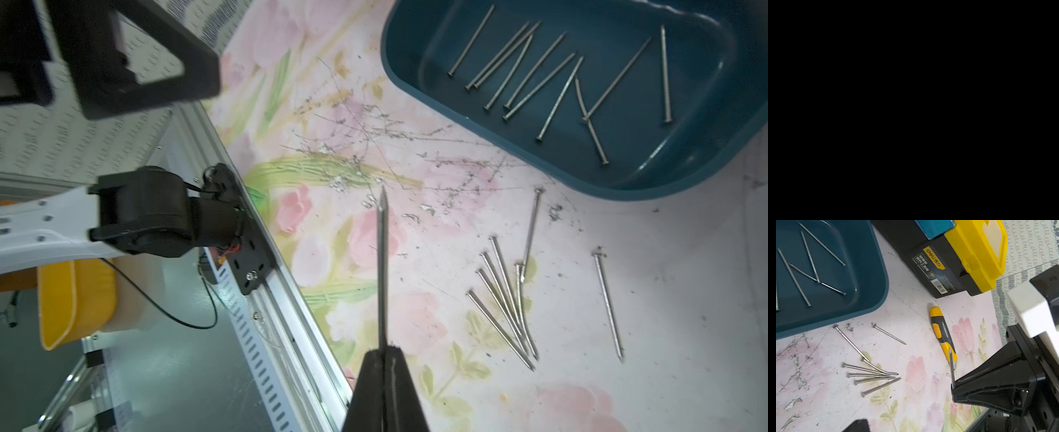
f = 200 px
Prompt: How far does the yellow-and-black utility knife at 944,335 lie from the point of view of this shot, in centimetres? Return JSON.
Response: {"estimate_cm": 45.9}

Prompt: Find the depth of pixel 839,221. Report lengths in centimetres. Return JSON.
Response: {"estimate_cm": 32.8}

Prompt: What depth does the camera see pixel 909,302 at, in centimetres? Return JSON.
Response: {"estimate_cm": 43.2}

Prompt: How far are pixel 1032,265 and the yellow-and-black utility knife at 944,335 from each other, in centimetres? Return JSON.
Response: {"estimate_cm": 50.2}

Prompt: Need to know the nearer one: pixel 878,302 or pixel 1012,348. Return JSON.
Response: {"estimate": "pixel 1012,348"}

